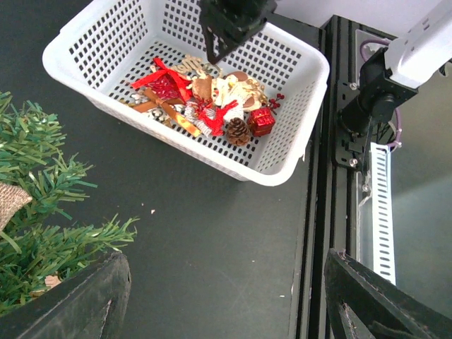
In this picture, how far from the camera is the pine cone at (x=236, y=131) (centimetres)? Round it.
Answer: The camera is 43 centimetres from the pine cone at (x=236, y=131).
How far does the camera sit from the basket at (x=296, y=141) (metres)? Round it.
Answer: 0.37 metres, roughly.
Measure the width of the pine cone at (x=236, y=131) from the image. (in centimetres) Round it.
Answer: Maybe 4 centimetres.
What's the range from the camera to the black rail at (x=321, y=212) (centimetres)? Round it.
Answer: 46 centimetres from the camera.
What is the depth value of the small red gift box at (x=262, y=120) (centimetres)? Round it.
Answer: 45 centimetres, roughly.
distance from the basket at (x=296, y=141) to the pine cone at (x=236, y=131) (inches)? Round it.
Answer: About 4 inches.
